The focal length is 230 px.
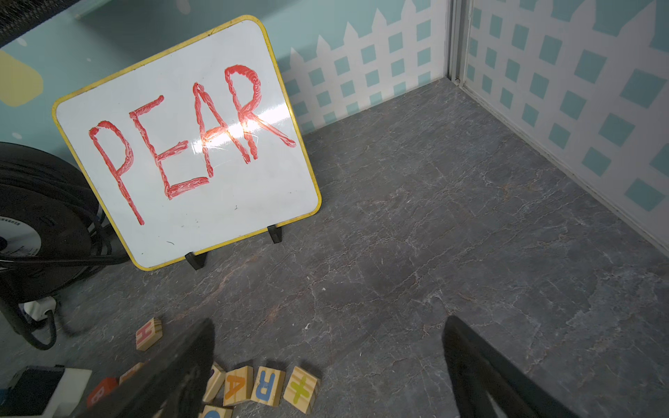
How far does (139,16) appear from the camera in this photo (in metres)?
0.416

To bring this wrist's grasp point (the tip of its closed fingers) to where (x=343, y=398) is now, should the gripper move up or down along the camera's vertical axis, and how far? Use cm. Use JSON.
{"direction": "down", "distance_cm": 14.1}

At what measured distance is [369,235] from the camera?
352 mm

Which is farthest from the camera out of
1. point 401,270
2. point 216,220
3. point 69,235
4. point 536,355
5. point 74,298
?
point 74,298

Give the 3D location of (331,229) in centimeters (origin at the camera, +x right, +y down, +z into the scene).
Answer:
(0.4, 4.1, 37.8)

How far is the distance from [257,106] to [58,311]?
0.563 metres

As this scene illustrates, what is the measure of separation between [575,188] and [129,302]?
71.3 cm

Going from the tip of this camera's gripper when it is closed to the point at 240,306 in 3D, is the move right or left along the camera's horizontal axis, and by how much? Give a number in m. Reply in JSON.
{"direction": "left", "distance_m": 0.132}

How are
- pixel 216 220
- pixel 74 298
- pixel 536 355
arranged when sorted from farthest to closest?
pixel 74 298
pixel 216 220
pixel 536 355

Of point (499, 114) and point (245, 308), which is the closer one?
point (245, 308)

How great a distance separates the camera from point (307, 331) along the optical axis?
0.297 m

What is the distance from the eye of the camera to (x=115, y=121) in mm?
356

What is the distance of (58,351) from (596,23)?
902 mm

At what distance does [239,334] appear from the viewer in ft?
1.058

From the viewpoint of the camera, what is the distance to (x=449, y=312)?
26.2cm

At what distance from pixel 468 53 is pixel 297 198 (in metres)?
0.482

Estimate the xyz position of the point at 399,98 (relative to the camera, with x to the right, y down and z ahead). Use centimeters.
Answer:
(16.2, -22.2, 53.4)

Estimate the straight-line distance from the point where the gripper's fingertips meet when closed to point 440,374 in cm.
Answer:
20.7

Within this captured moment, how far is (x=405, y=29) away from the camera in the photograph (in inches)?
19.30

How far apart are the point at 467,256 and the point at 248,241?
34.0cm

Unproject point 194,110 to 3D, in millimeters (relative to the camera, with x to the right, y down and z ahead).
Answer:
(-202, -129, 350)

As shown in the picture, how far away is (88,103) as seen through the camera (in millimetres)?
351

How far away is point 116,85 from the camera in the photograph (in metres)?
0.344

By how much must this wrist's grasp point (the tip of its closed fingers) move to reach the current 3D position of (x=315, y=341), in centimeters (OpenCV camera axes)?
(-1.7, 10.8, 19.1)

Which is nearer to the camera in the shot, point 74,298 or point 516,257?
point 516,257

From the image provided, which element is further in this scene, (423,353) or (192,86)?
(192,86)

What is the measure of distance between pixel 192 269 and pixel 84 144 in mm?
246
